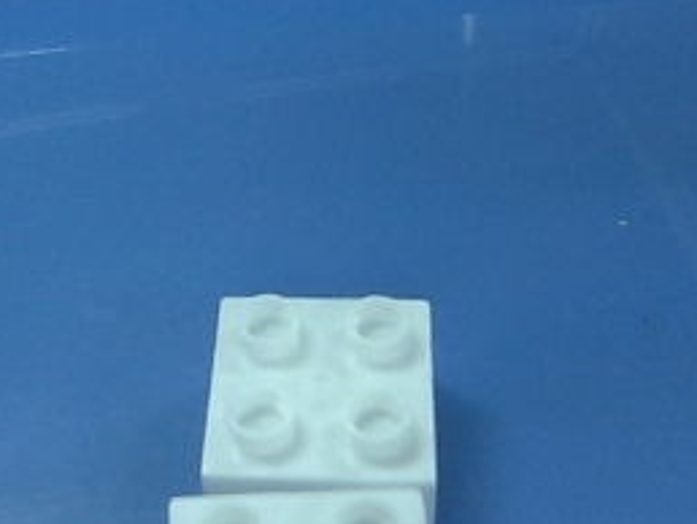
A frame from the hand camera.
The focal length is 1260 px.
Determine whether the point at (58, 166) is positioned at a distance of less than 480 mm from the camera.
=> Yep.
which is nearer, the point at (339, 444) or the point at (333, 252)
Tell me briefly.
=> The point at (339, 444), I think.
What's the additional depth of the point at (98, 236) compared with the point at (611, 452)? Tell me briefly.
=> By about 31 mm.
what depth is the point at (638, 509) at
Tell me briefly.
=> Approximately 194 mm.
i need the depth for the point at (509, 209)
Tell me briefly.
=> The camera is 234 mm from the point at (509, 209).
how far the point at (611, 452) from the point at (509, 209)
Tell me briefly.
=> Straight line: 52 mm.
